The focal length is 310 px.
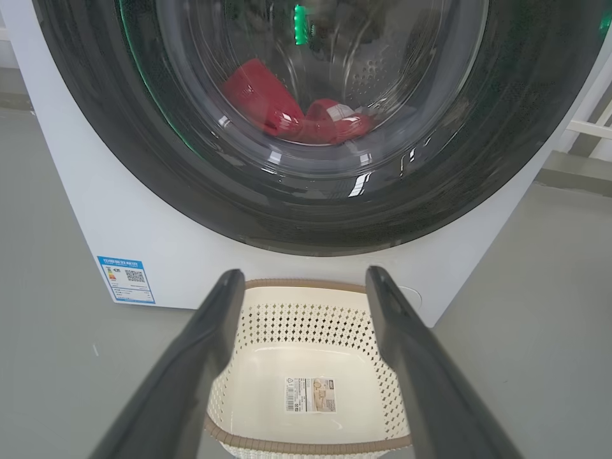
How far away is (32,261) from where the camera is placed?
56.0cm

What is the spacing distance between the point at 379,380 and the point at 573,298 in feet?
2.13

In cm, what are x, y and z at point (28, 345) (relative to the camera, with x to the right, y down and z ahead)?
(-41.0, 17.1, 44.9)

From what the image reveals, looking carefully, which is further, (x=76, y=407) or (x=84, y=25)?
(x=76, y=407)

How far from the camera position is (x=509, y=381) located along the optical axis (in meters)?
0.54

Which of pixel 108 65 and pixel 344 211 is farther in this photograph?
pixel 344 211

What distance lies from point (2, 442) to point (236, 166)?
0.44 m

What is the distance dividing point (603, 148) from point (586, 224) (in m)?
0.38

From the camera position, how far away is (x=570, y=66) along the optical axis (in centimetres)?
26.5

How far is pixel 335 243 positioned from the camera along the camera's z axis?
15.63 inches

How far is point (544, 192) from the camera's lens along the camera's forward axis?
3.835 feet

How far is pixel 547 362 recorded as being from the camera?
59.5cm

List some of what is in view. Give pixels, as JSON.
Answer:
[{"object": "clothes", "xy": [289, 121]}]

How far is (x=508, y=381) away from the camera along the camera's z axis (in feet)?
1.78

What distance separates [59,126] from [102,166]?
55 millimetres

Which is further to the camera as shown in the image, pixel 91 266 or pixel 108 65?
pixel 91 266

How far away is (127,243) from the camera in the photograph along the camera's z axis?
43.9cm

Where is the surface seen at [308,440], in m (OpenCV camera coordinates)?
(0.003, 0.291, 0.411)
